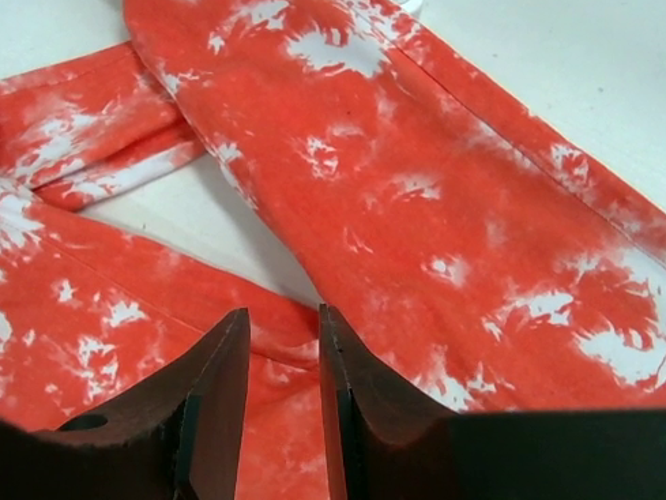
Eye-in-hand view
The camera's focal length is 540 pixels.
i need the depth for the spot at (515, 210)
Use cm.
approximately 38.2 cm
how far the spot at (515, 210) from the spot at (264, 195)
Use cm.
approximately 17.5 cm
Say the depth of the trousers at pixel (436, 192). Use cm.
approximately 38.3 cm
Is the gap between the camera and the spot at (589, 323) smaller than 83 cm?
yes
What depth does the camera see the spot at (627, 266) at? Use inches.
approximately 14.6 in
